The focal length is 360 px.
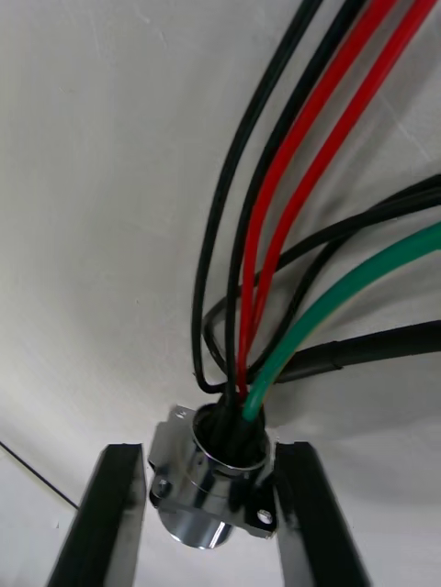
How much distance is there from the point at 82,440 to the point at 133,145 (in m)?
0.19

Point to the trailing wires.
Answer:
(277, 230)

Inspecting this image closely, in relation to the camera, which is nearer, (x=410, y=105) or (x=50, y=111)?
(x=410, y=105)

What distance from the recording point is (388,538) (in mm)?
115

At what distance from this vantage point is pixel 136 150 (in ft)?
0.26

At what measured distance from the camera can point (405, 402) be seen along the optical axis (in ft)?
0.27

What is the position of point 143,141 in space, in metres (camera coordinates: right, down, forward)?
(-0.016, -0.032, 0.077)

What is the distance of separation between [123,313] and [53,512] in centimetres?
37.5

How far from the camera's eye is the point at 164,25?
0.203 feet

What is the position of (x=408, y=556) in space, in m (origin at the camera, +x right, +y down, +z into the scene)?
(0.061, 0.085, 0.115)

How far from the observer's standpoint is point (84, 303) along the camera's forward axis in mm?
125

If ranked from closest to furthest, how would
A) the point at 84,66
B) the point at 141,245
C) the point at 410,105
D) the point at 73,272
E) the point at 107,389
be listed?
the point at 410,105 → the point at 84,66 → the point at 141,245 → the point at 73,272 → the point at 107,389

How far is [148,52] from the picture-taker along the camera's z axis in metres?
0.07

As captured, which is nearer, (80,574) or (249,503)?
(80,574)

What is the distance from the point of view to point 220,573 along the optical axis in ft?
0.74

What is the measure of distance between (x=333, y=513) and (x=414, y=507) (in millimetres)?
42

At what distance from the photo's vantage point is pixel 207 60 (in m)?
0.06

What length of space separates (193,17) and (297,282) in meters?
0.05
